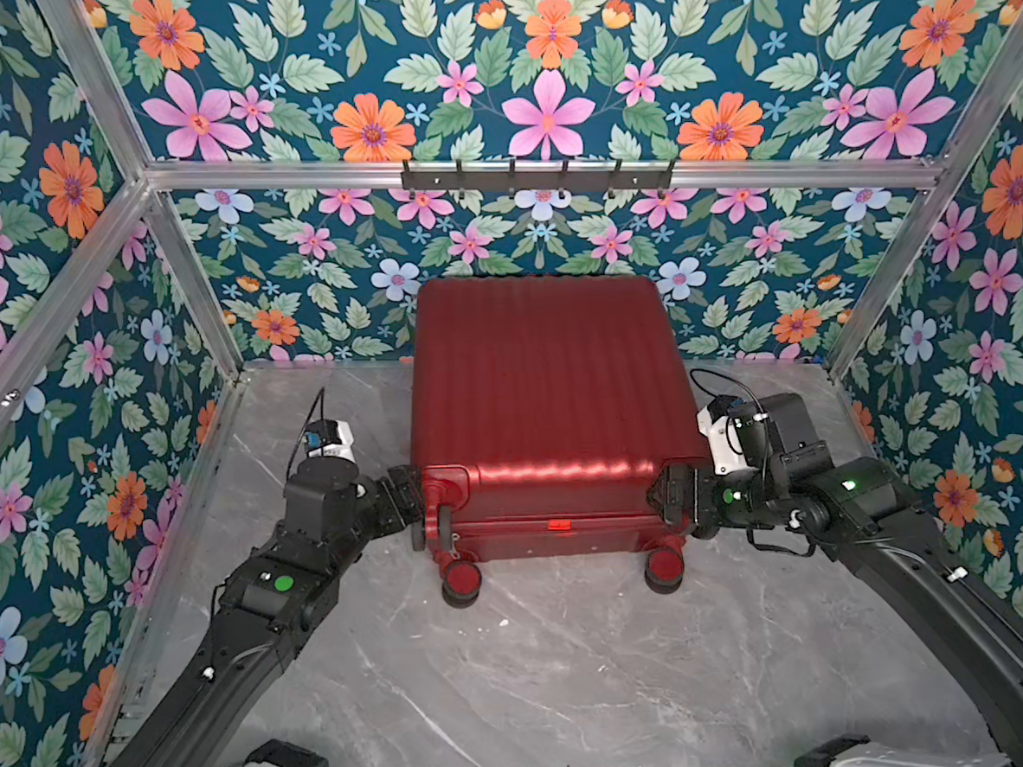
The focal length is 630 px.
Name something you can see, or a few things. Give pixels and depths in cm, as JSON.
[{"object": "aluminium cage frame", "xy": [925, 172], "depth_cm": 92.7}]
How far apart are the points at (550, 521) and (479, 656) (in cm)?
21.7
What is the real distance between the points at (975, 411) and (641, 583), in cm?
54.2
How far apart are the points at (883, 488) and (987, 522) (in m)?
0.54
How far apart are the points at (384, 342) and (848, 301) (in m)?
0.86
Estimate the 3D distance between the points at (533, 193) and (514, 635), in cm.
66.8
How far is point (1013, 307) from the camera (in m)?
0.84
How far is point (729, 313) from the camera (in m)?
1.17
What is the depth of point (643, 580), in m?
0.94
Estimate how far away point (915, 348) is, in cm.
104.6
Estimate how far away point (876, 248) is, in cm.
106.8
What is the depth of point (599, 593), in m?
0.94
